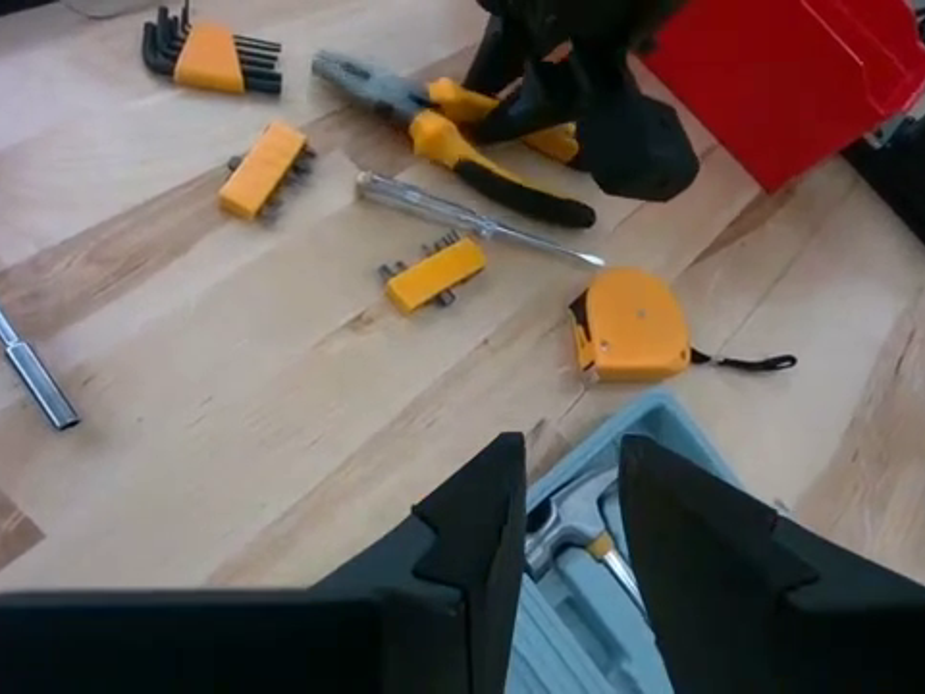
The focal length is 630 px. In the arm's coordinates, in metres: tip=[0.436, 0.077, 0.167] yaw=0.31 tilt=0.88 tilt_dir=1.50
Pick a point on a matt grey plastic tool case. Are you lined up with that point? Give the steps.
Matt grey plastic tool case: pixel (584, 639)
Where the gripper would land, going straight down: (381, 567)
Offset right in the picture ≈ 0.082 m
Offset up in the picture ≈ -0.025 m
Picture right, in the arm's axes = (cos(yaw), sin(yaw)) = (cos(0.31), sin(0.31)) = (0.952, 0.305)
Picture up, in the arm's axes = (-sin(yaw), cos(yaw)) = (-0.305, 0.952)
Move = offset right · picture right + offset up · picture up = 0.082 · (0.952, 0.305) + (-0.025) · (-0.305, 0.952) = (0.086, 0.001) m
New position = tip + move = (0.436, 0.077) + (0.086, 0.001) = (0.522, 0.078) m
Distance to move = √(0.086² + 0.001²) = 0.086 m
Lined up (within 0.02 m)? 0.086 ≥ 0.02, so no
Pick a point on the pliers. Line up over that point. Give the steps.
Pliers: pixel (430, 106)
Where the gripper would land, going straight down: (381, 567)
Offset right in the picture ≈ -0.003 m
Offset up in the picture ≈ 0.226 m
Picture right, in the arm's axes = (cos(yaw), sin(yaw)) = (cos(0.31), sin(0.31)) = (0.952, 0.305)
Picture up, in the arm's axes = (-sin(yaw), cos(yaw)) = (-0.305, 0.952)
Move = offset right · picture right + offset up · picture up = -0.003 · (0.952, 0.305) + 0.226 · (-0.305, 0.952) = (-0.072, 0.214) m
New position = tip + move = (0.436, 0.077) + (-0.072, 0.214) = (0.364, 0.291) m
Distance to move = √((-0.072)² + 0.214²) = 0.226 m
Lined up before the move (within 0.02 m)? 0.226 ≥ 0.02, so no
